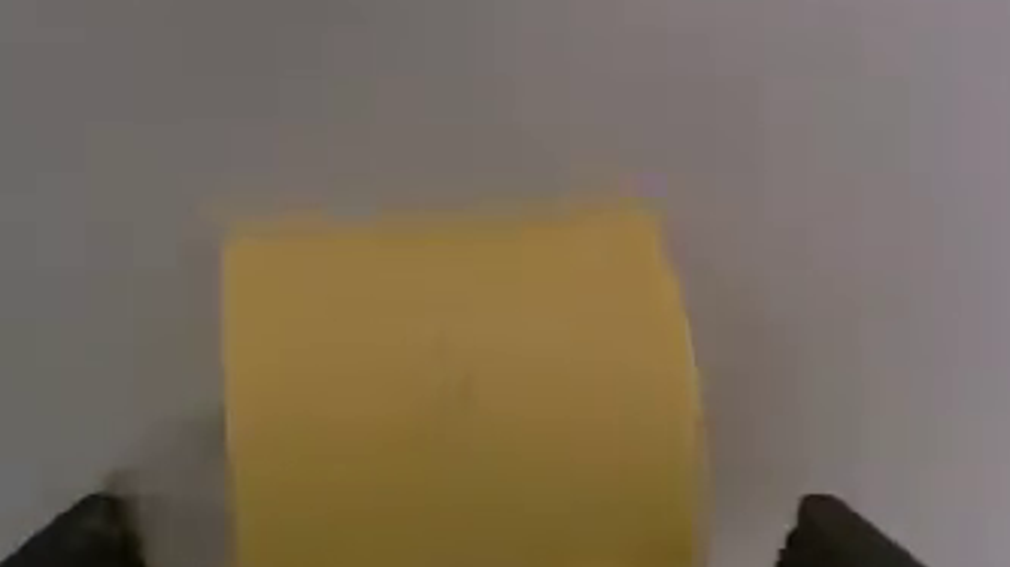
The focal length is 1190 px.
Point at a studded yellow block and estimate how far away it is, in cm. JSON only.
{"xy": [462, 444], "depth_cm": 7.5}
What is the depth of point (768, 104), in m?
0.092
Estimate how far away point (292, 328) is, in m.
0.078
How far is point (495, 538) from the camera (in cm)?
7.5
